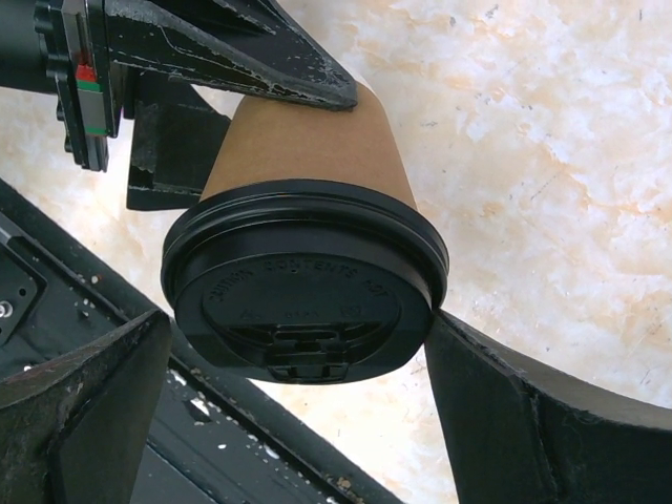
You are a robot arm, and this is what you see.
From the spot at pixel <158, 46>, how far is the spot at pixel <83, 210>, in meters? Number only. 0.263
Please tell me the depth of the spot at pixel <57, 481> as seen from the camera. [meters] Number only. 0.077
how far apart the spot at pixel <420, 222> and the spot at pixel <57, 481>
[meters] Number only. 0.103
How far away does the spot at pixel <107, 298> sit from the point where this was shot, in meters? Number only. 0.355
Estimate, in the real 3D scene, the distance from the spot at pixel <107, 298> to the spot at pixel <629, 250>. [meters] Number only. 0.385
Tell me which of the spot at pixel <83, 210> and the spot at pixel <158, 46> sits nearer to the lens. spot at pixel <158, 46>
What depth would a depth sensor at the camera report for the spot at pixel <420, 222>, in meters? Number only. 0.130
